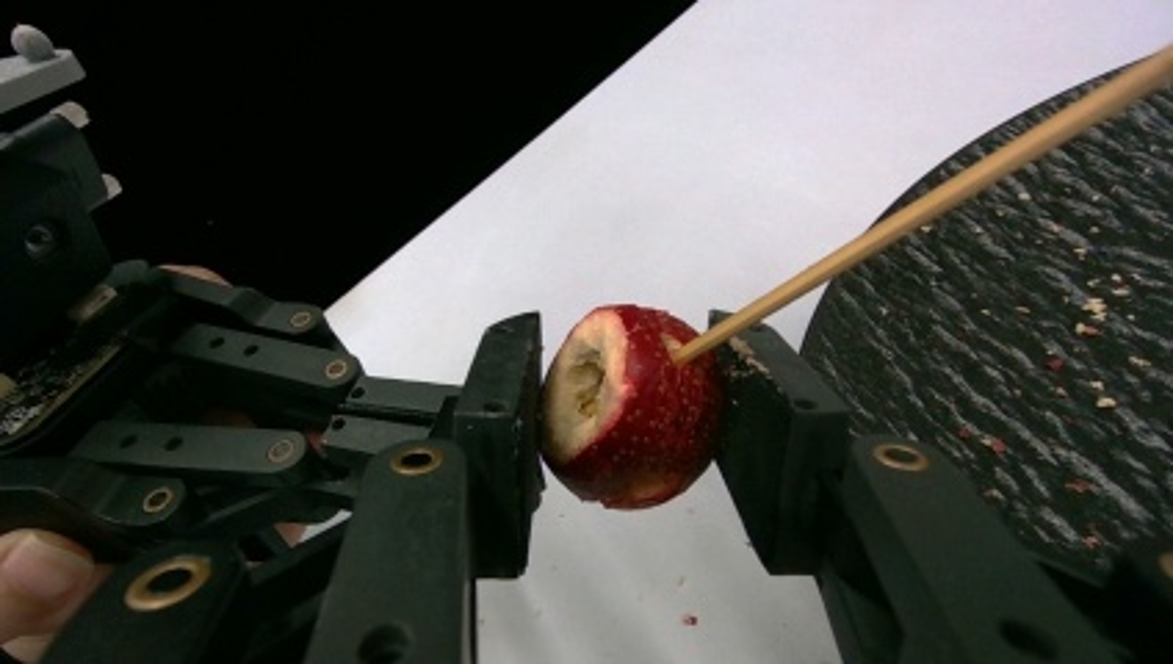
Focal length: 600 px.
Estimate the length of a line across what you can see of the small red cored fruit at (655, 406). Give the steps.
Actual size ≈ 2.6 cm
Endpoints: (546, 406), (720, 406)
Apparent size = 720 − 546 = 174 px
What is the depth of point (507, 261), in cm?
34.0
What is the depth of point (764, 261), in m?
0.22
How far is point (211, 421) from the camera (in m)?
0.15
